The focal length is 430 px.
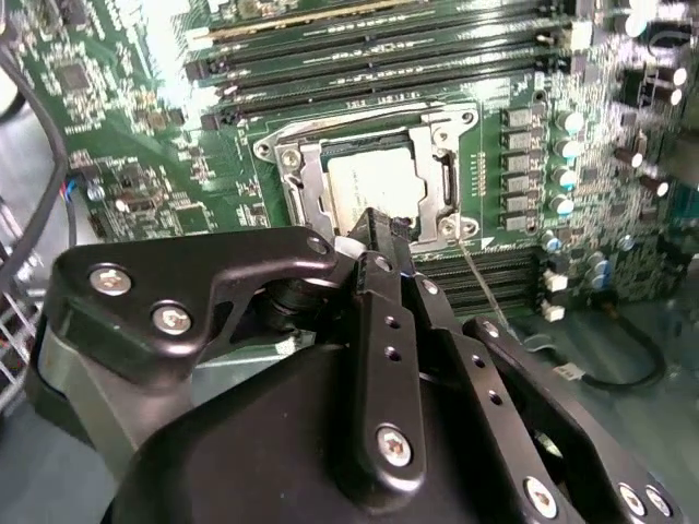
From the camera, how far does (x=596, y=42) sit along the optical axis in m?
0.179

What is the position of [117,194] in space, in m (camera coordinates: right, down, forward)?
(-0.115, -0.032, 0.213)

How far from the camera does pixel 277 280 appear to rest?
104 mm

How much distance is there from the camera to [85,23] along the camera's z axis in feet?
0.575

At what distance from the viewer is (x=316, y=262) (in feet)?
0.353

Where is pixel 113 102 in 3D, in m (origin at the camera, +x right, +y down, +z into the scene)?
(-0.105, -0.070, 0.191)

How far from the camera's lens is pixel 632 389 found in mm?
200

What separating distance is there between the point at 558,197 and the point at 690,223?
0.231 feet

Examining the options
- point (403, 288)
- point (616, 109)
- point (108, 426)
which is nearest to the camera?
point (108, 426)

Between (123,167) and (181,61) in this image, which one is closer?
(181,61)

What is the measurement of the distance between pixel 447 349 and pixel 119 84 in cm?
18.0

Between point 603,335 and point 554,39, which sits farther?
point 603,335

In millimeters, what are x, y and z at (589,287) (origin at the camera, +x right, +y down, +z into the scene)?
(136, 16, 241)

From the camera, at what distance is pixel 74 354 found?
0.217 feet

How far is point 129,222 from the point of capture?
0.724 ft

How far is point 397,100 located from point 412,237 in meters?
0.066

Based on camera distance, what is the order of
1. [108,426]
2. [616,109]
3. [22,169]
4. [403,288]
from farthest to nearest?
[22,169]
[616,109]
[403,288]
[108,426]

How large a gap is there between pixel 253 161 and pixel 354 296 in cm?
12.1

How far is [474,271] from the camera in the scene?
0.765 ft

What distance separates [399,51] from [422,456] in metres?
0.164

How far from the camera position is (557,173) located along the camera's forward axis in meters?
0.204

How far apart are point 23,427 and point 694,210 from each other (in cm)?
37.1
